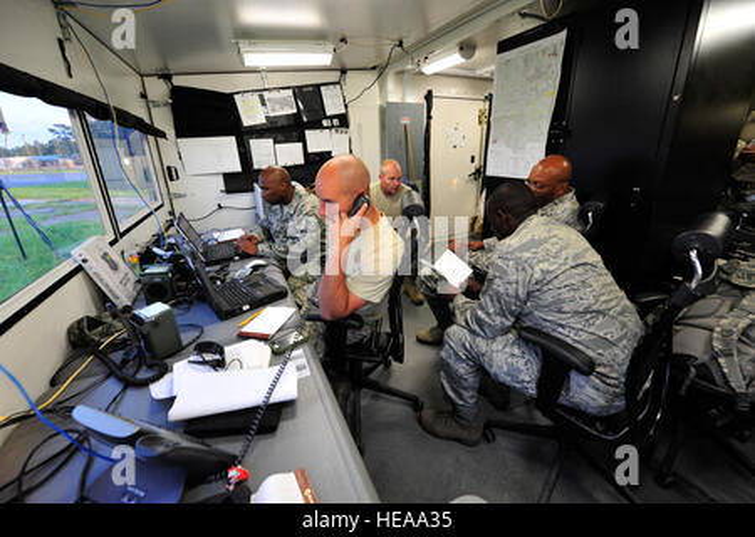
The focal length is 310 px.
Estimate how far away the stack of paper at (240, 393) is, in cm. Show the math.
Opposite edges: (174, 398), (298, 376)
Physical span ≈ 33.5 cm
Span in pixels = √((298 - 174)² + (398 - 376)²) = 126 px
Distance = focal length × physical span / span in pixels = 310 × 33.5 / 126 = 82.4 cm
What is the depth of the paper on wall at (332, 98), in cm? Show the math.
Opposite edges: (329, 84), (336, 115)
Physical span ≈ 37.6 cm
Span in pixels = √((336 - 329)² + (115 - 84)²) = 32 px
Distance = focal length × physical span / span in pixels = 310 × 37.6 / 32 = 364.2 cm
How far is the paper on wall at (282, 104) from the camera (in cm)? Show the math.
Opposite edges: (265, 105), (295, 100)
Physical span ≈ 34.0 cm
Span in pixels = √((295 - 265)² + (105 - 100)²) = 30 px
Distance = focal length × physical span / span in pixels = 310 × 34.0 / 30 = 351.3 cm
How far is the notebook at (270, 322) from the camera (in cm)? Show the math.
Opposite edges: (237, 334), (297, 309)
Physical span ≈ 26.1 cm
Span in pixels = √((297 - 237)² + (334 - 309)²) = 65 px
Distance = focal length × physical span / span in pixels = 310 × 26.1 / 65 = 124.5 cm
